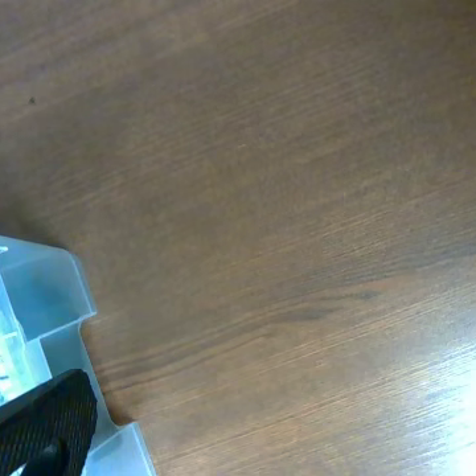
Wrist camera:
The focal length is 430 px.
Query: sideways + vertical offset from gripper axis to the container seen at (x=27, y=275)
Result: Shift 7.5 inches to the left and 3.0 inches down.
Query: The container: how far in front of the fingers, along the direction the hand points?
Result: 7.3 inches from the fingertips.
